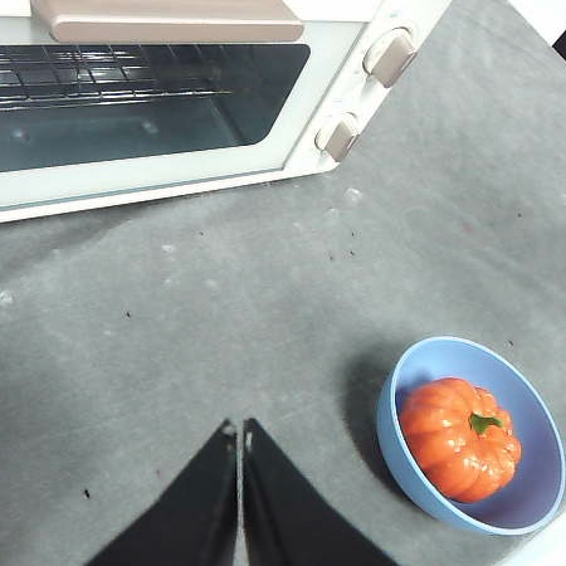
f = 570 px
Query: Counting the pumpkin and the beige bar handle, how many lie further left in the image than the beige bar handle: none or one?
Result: none
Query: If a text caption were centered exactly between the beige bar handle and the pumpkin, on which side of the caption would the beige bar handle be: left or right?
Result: left
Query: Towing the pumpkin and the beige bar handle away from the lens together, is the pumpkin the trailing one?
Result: no
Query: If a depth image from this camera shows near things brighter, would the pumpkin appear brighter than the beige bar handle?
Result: no
